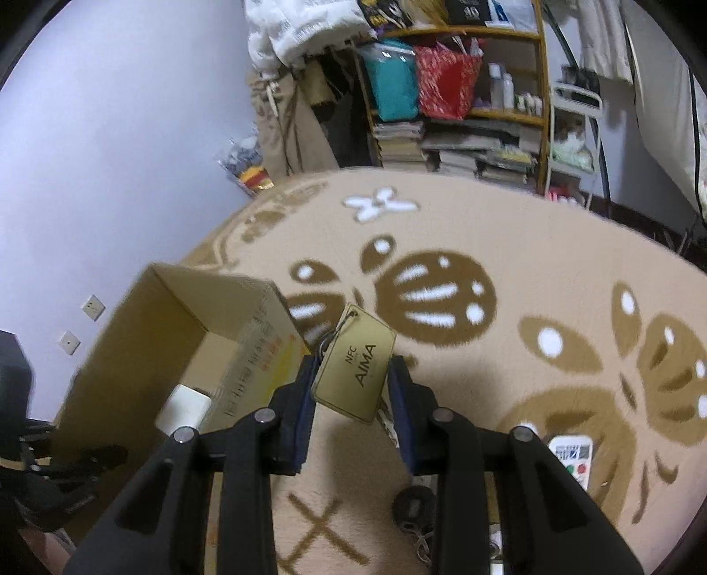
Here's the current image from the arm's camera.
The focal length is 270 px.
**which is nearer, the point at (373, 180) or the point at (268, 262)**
the point at (268, 262)

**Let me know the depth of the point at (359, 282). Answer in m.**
0.281 m

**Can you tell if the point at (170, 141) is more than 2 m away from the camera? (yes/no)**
no

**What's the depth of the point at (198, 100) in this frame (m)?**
0.841 m

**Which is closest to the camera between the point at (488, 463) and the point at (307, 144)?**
the point at (488, 463)

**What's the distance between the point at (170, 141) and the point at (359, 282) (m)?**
1.152 m

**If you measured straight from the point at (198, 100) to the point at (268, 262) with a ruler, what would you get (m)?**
1.126 m

